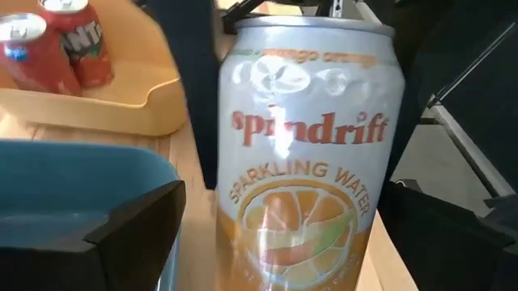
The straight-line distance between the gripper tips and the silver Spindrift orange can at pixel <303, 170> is 4.0 cm.
